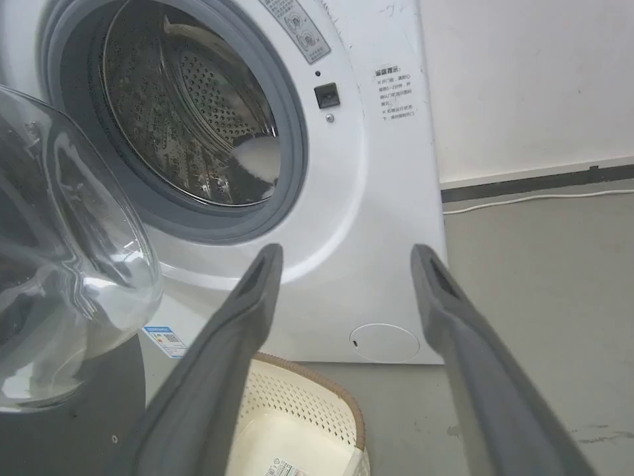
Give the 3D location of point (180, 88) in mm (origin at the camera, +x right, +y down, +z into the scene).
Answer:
(-257, -282, 618)

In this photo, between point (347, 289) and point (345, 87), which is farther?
point (347, 289)

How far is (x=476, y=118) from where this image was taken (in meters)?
0.761

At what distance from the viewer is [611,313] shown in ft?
1.709

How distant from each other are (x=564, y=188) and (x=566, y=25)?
386 millimetres

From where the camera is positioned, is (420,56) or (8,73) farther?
(8,73)

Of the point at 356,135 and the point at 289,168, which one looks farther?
the point at 289,168

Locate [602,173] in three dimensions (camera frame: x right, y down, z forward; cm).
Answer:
(71.8, -16.3, 74.9)

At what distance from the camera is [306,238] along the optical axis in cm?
43.9

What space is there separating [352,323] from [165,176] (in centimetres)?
39.5

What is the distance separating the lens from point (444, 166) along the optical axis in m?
0.858

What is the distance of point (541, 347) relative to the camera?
20.55 inches

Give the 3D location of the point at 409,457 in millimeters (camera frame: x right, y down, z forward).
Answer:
(136, 325, 466)

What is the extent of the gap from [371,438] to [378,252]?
0.313m

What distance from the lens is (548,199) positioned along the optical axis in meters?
0.794

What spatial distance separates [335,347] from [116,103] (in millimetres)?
515

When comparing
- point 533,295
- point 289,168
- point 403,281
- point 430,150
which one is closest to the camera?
point 430,150

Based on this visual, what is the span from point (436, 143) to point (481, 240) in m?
0.275

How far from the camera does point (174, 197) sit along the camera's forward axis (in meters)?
0.542

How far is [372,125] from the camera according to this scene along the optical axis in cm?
30.5

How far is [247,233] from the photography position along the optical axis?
46.8 cm

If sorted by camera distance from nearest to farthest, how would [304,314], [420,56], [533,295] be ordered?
[420,56] → [304,314] → [533,295]

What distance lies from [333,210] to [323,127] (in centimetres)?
10.4
